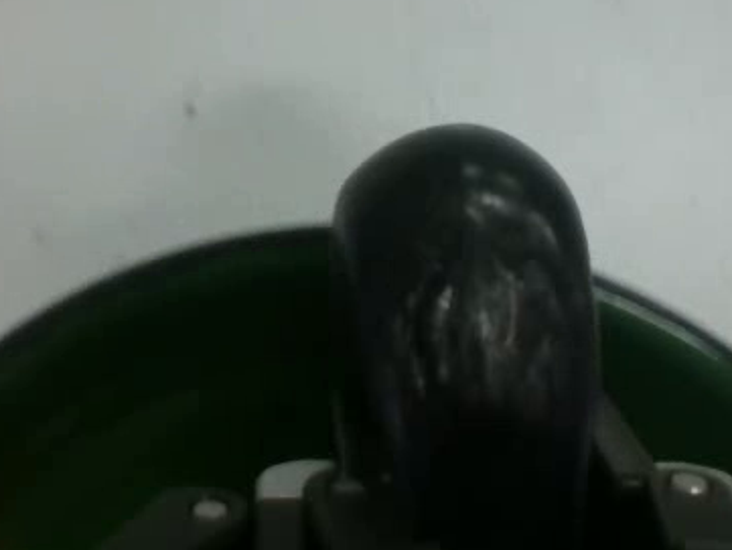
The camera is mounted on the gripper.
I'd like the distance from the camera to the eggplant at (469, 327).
15.1 cm
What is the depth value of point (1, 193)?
26.1 cm
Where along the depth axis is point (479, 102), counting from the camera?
27.4 cm
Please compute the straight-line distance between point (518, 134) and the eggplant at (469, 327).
12.8 cm
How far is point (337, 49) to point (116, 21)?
5.0 cm
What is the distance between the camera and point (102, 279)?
25.3 cm
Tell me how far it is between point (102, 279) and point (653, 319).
11.3 cm
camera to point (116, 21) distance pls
27.2 cm
